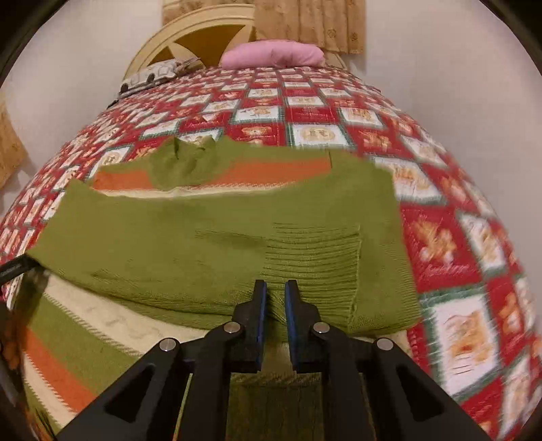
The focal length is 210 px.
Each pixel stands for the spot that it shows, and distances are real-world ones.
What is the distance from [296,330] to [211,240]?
91 millimetres

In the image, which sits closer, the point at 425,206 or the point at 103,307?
the point at 103,307

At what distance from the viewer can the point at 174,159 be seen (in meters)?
0.23

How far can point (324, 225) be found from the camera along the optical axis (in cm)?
14.3

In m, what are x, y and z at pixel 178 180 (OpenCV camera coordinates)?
(-0.104, -0.057, 0.207)

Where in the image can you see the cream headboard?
[200, 37]

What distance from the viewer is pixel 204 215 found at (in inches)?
6.28

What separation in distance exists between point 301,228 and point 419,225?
117mm

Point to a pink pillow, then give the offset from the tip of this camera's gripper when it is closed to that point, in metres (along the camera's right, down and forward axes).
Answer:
(274,56), offset (0.009, -0.921, 0.635)

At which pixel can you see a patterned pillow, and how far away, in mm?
(156, 76), 884 mm

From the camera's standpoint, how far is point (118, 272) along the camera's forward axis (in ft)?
0.41

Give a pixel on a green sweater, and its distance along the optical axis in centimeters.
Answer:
[220, 244], 14.1 centimeters

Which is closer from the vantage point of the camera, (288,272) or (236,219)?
(288,272)

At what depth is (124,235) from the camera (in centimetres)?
14.9

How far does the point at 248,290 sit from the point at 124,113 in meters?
0.87

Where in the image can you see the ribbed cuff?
(312,258)

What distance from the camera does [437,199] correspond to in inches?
7.08

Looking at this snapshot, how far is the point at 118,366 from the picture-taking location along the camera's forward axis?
0.277 feet

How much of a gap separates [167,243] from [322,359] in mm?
132

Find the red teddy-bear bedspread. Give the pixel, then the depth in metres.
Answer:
(451, 244), 0.142 metres

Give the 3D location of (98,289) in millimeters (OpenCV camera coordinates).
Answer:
(-138, 45, 116)

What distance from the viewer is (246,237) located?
0.468 ft

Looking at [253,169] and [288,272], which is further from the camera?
[253,169]
